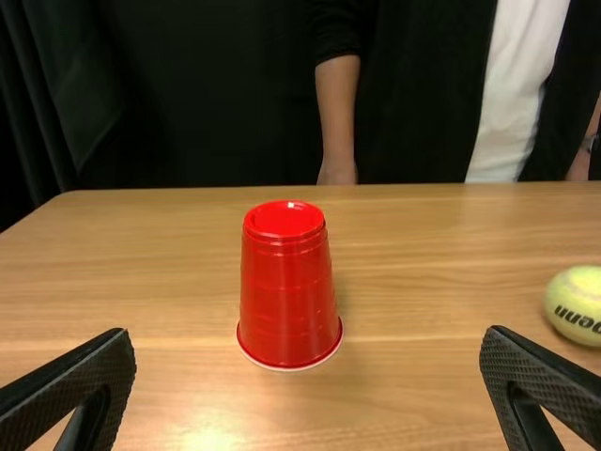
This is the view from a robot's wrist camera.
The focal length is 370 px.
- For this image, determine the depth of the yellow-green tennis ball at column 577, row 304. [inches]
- It's 11.3 in away.
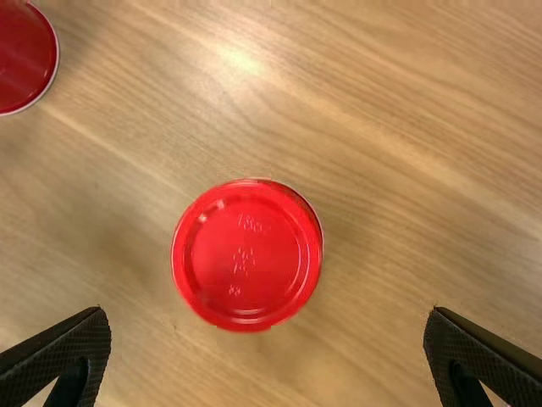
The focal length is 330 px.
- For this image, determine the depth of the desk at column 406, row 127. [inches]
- It's 9.7 in away.
